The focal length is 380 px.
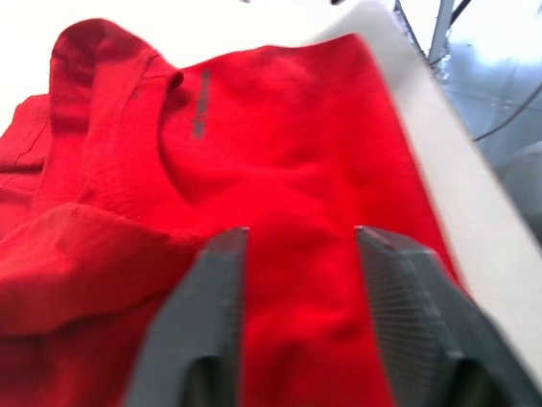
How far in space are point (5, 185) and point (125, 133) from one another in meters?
0.073

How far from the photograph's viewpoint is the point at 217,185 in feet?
0.511

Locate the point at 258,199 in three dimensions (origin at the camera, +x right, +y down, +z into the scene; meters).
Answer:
(-0.005, -0.002, 0.148)

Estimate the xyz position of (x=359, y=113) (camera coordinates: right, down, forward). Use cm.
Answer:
(4.2, -4.3, 18.2)

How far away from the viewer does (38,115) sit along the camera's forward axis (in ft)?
0.683

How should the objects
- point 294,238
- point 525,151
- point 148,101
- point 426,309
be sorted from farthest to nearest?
point 525,151 > point 148,101 > point 294,238 > point 426,309

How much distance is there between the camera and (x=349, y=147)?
171 millimetres

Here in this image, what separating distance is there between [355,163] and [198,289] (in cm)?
11.4

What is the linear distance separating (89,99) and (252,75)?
0.091m

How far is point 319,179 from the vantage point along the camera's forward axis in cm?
16.0

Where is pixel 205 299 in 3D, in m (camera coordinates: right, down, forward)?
(-0.011, 0.016, 0.064)

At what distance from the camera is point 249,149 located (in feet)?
0.586

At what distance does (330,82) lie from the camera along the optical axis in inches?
7.82

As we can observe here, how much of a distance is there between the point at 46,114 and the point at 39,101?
0.015 m

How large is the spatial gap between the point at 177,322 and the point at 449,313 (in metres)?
0.044

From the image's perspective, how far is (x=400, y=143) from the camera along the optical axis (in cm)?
16.4

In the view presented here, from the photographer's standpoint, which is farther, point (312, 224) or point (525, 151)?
point (525, 151)

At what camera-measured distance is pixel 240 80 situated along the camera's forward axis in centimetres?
20.6

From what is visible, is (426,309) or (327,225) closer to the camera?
(426,309)

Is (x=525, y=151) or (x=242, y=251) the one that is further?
(x=525, y=151)

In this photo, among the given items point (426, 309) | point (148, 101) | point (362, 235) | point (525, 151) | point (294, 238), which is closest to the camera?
point (426, 309)

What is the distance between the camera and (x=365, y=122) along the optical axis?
177 mm

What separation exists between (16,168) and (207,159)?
108 millimetres
